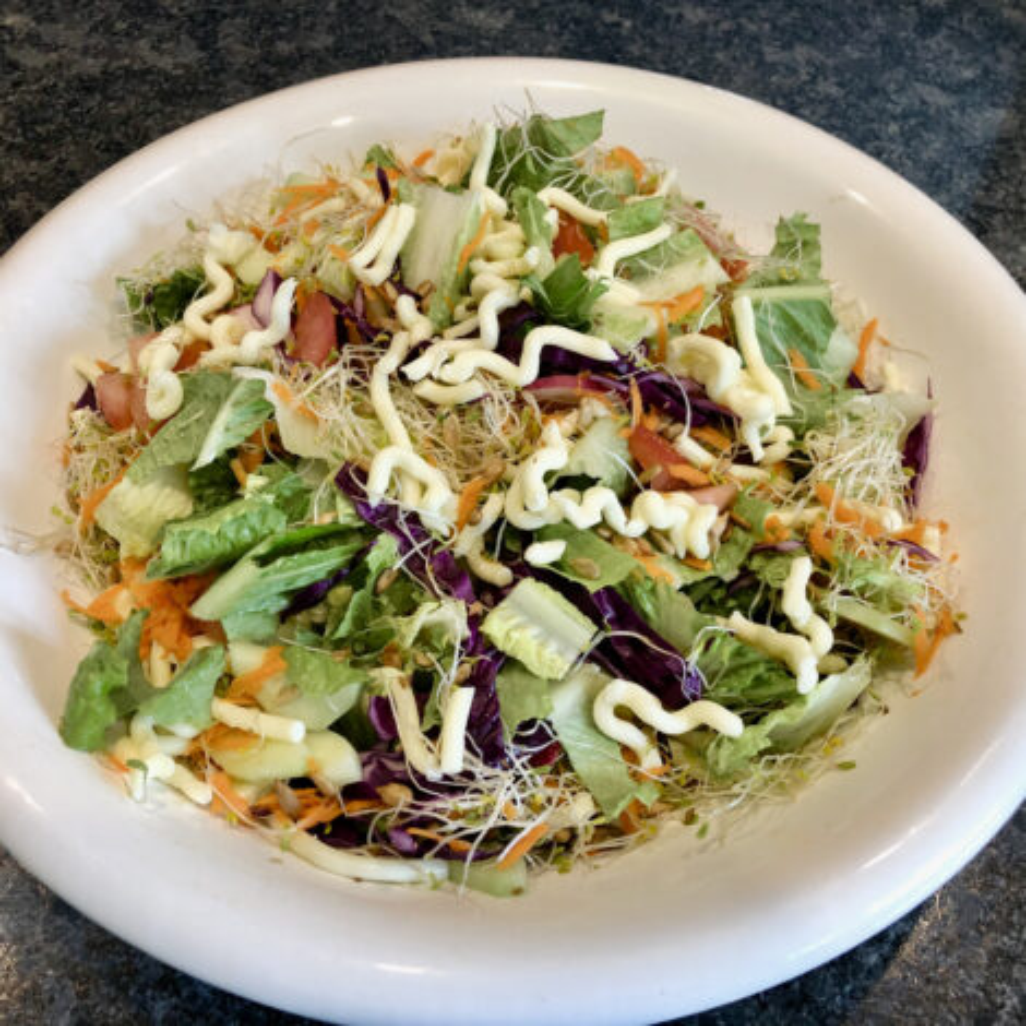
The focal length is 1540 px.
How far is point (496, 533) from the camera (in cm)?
40.4
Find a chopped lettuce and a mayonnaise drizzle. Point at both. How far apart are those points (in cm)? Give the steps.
Chopped lettuce: pixel (276, 573), depth ≈ 38.7 cm
Mayonnaise drizzle: pixel (603, 503), depth ≈ 38.7 cm
Gap across the image ≈ 8.4 cm
Depth gap = 38.7 − 38.7 = 0.0 cm
Total distance = √(gap across the image² + depth gap²) = √(8.4² + 0.0²) = 8.4 cm
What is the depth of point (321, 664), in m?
0.384
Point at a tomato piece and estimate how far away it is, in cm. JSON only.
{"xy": [315, 330], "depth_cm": 42.6}
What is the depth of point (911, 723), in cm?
39.5
